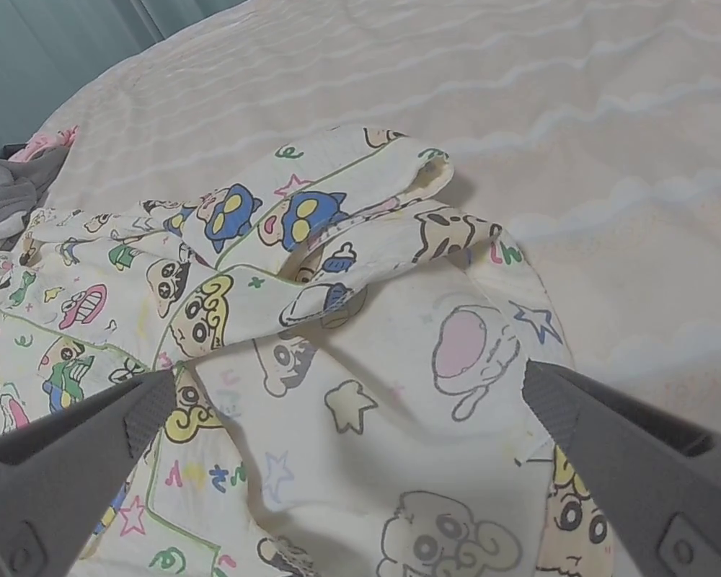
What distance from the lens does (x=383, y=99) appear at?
0.959ft

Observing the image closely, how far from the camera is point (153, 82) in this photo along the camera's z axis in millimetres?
643

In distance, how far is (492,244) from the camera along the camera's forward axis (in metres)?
0.17

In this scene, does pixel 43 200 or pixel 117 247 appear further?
pixel 43 200

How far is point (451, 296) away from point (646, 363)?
8.5 cm

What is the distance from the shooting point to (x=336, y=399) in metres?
0.16

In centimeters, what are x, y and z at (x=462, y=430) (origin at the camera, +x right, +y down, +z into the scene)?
(3.9, 5.5, 14.3)

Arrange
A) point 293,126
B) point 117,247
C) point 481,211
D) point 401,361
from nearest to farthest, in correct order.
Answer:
point 401,361, point 481,211, point 117,247, point 293,126

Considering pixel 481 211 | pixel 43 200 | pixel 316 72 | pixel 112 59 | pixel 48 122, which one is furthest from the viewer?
pixel 112 59

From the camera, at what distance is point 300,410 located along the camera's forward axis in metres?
0.16

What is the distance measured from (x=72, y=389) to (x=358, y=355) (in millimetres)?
192

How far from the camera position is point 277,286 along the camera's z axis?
181 mm

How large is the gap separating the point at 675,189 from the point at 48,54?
2235 millimetres

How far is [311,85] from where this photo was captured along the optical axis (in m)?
0.35

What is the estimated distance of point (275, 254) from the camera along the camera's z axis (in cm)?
19.0

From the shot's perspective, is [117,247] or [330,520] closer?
[330,520]

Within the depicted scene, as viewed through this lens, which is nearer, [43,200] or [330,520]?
[330,520]

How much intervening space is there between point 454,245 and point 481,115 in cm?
13.4

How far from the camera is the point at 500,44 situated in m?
0.28

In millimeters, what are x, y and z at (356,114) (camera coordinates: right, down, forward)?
(-2, -146, 292)

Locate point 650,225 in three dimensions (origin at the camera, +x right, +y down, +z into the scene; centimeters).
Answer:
(14.0, -2.2, 15.3)

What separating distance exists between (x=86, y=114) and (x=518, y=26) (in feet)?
3.19

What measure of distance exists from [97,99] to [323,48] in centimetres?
81.2
